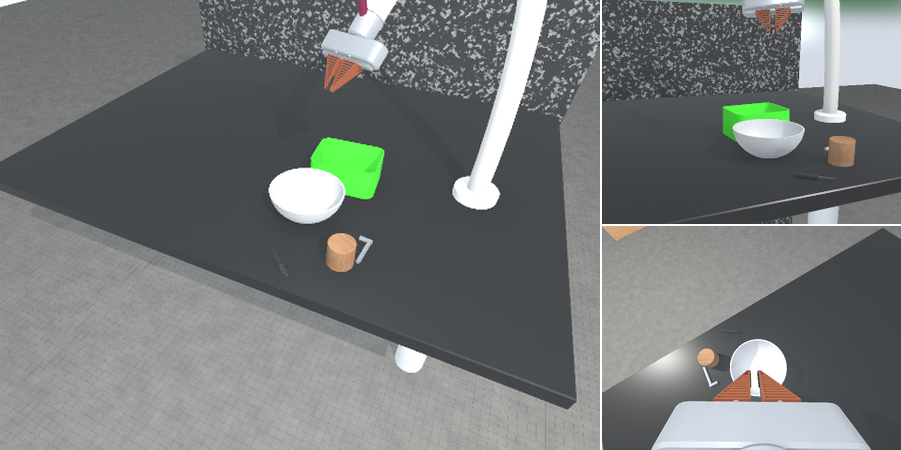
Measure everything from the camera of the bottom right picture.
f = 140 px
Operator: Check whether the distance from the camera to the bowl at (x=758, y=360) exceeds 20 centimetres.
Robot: yes
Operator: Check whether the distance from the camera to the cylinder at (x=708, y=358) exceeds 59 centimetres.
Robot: no
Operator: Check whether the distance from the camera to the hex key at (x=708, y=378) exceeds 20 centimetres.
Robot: yes
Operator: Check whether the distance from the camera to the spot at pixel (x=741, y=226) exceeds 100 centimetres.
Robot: yes
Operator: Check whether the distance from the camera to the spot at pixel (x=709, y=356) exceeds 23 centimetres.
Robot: yes
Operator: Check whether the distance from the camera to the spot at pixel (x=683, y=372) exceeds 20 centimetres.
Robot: yes
